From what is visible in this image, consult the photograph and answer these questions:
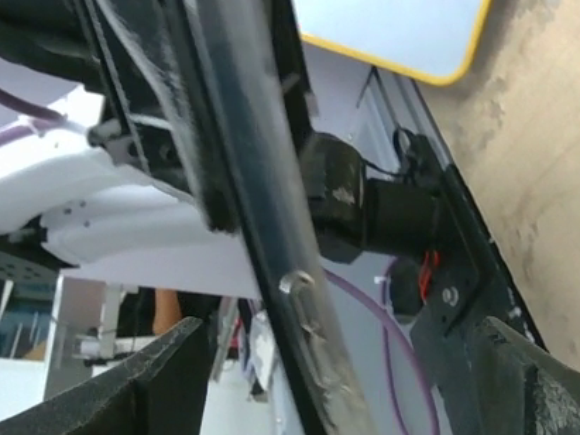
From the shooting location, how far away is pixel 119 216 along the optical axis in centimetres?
48.7

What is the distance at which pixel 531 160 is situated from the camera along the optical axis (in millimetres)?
409

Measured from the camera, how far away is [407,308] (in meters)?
0.540

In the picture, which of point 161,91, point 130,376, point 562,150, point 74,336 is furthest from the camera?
point 74,336

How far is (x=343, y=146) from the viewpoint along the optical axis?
471mm

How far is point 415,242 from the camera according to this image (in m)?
0.495

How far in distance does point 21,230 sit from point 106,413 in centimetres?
44.4

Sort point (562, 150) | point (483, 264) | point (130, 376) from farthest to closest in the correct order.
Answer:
point (483, 264) > point (562, 150) > point (130, 376)

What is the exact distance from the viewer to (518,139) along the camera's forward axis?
1.410 feet

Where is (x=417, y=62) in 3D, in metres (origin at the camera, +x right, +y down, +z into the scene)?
(0.104, -0.125, 0.501)

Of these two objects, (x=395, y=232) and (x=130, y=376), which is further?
(x=395, y=232)

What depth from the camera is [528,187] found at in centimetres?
40.7

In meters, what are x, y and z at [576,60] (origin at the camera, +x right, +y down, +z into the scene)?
(0.181, -0.100, 0.379)

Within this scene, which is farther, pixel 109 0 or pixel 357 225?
pixel 357 225

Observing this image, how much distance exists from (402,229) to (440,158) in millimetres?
92

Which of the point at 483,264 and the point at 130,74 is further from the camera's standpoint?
the point at 483,264

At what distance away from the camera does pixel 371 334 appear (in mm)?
614

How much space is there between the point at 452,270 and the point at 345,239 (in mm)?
89

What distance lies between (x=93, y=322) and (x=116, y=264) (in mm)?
353

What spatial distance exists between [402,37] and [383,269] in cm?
22.6

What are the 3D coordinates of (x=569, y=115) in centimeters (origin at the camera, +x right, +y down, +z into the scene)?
(17.6, -6.5, 37.6)

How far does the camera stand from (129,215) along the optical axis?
19.11 inches

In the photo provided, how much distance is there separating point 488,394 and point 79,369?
1.290 m
